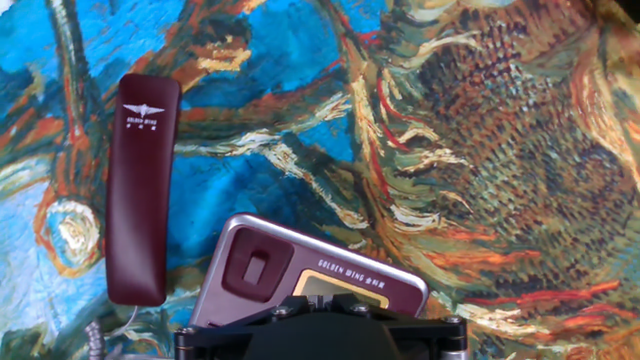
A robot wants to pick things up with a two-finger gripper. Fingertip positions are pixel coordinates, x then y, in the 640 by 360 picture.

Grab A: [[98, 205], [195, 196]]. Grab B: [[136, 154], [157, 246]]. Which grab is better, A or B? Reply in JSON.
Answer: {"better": "A", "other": "too_narrow"}

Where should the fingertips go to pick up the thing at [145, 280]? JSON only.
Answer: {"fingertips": [[103, 187], [189, 195]]}

